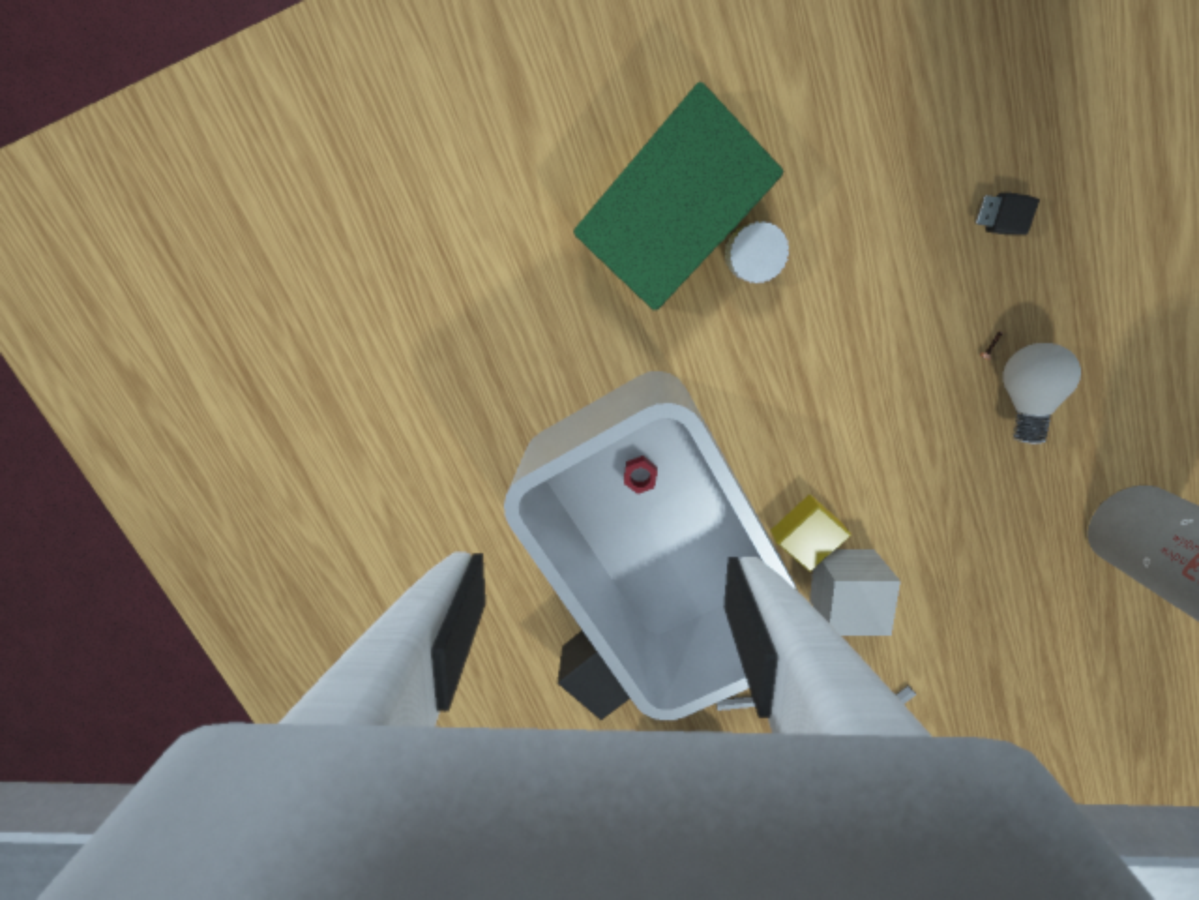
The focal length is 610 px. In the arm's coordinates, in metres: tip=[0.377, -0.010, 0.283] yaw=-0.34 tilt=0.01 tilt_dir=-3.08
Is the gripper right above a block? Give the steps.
Block: pixel (810, 533)
Going straight down, the gripper lands at: (613, 346)
Offset right in the image: about 0.122 m
Offset up in the image: about -0.108 m
Image right, in the arm's axes = (cos(yaw), sin(yaw)) = (cos(-0.34), sin(-0.34)) = (0.943, -0.333)
Image up, in the arm's axes = (-sin(yaw), cos(yaw)) = (0.333, 0.943)
Move = offset right * image right + offset up * image up = 0.122 * (0.943, -0.333) + (-0.108) * (0.333, 0.943) = (0.079, -0.142) m
Target = tip + move = (0.377, -0.010) + (0.079, -0.142) = (0.456, -0.152) m
Length of the move = sqrt(0.079^2 + (-0.142)^2) = 0.162 m
Lined up (within 0.02 m)? 0.162 >= 0.02, so no
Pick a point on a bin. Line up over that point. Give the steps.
Bin: pixel (643, 542)
Going straight down, the gripper lands at: (613, 346)
Offset right in the image: about 0.022 m
Offset up in the image: about -0.126 m
Image right, in the arm's axes = (cos(yaw), sin(yaw)) = (cos(-0.34), sin(-0.34)) = (0.943, -0.333)
Image up, in the arm's axes = (-sin(yaw), cos(yaw)) = (0.333, 0.943)
Move = offset right * image right + offset up * image up = 0.022 * (0.943, -0.333) + (-0.126) * (0.333, 0.943) = (-0.021, -0.126) m
Target = tip + move = (0.377, -0.010) + (-0.021, -0.126) = (0.356, -0.136) m
Length of the move = sqrt((-0.021)^2 + (-0.126)^2) = 0.128 m
Lined up before the move (within 0.02 m)? 0.128 >= 0.02, so no
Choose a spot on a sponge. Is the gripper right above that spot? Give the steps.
Sponge: pixel (679, 197)
Going straight down, the gripper lands at: (613, 346)
Offset right in the image: about 0.031 m
Offset up in the image: about 0.079 m
Image right, in the arm's axes = (cos(yaw), sin(yaw)) = (cos(-0.34), sin(-0.34)) = (0.943, -0.333)
Image up, in the arm's axes = (-sin(yaw), cos(yaw)) = (0.333, 0.943)
Move = offset right * image right + offset up * image up = 0.031 * (0.943, -0.333) + 0.079 * (0.333, 0.943) = (0.056, 0.064) m
Target = tip + move = (0.377, -0.010) + (0.056, 0.064) = (0.433, 0.054) m
Length of the move = sqrt(0.056^2 + 0.064^2) = 0.085 m
Lined up (within 0.02 m)? 0.085 >= 0.02, so no
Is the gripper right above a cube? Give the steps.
Cube: pixel (855, 593)
Going straight down, the gripper lands at: (613, 346)
Offset right in the image: about 0.146 m
Offset up in the image: about -0.138 m
Image right, in the arm's axes = (cos(yaw), sin(yaw)) = (cos(-0.34), sin(-0.34)) = (0.943, -0.333)
Image up, in the arm's axes = (-sin(yaw), cos(yaw)) = (0.333, 0.943)
Move = offset right * image right + offset up * image up = 0.146 * (0.943, -0.333) + (-0.138) * (0.333, 0.943) = (0.092, -0.179) m
Target = tip + move = (0.377, -0.010) + (0.092, -0.179) = (0.469, -0.189) m
Length of the move = sqrt(0.092^2 + (-0.179)^2) = 0.201 m
Lined up (within 0.02 m)? 0.201 >= 0.02, so no
